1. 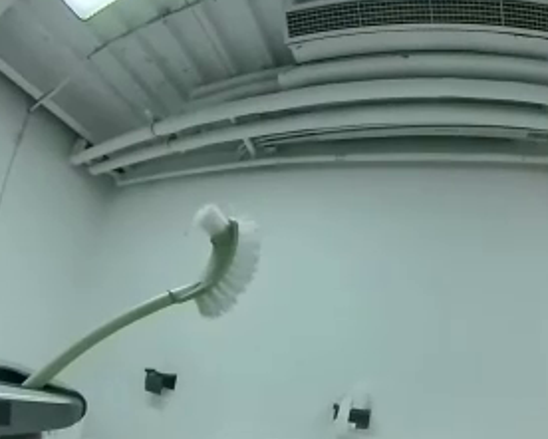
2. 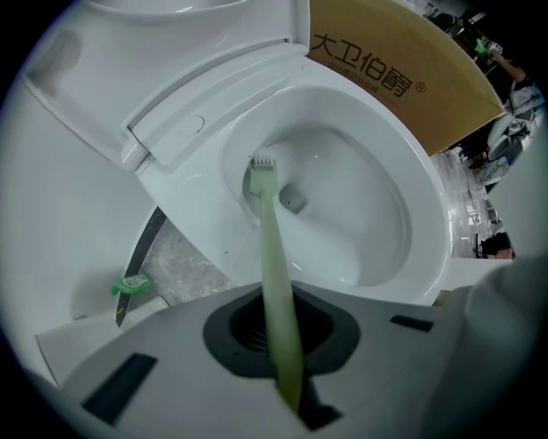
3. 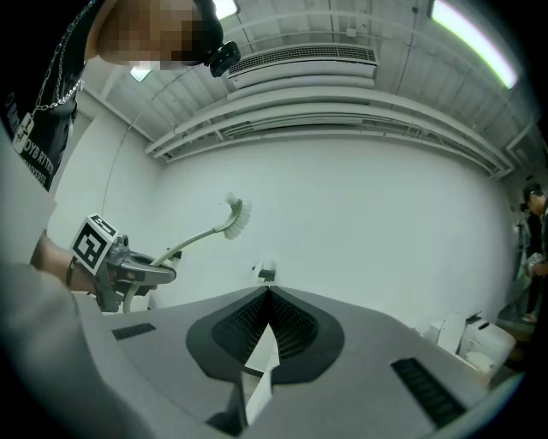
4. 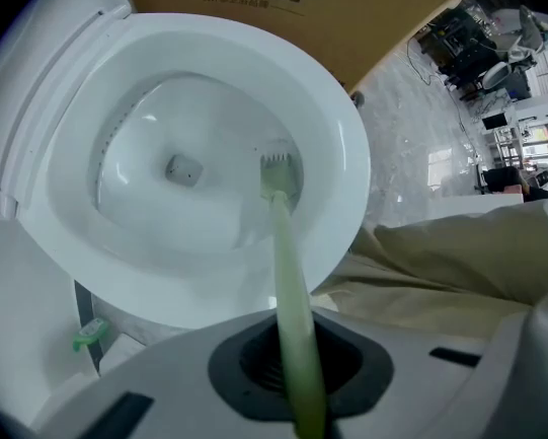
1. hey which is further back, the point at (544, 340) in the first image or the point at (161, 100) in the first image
point at (161, 100) in the first image
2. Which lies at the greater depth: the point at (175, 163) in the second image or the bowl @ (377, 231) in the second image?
bowl @ (377, 231) in the second image
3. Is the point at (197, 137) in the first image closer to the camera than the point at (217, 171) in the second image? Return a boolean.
false
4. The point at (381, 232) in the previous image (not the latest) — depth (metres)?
0.81
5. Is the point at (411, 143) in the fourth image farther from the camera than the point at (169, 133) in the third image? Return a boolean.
false
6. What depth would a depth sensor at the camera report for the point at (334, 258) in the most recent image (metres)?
0.12
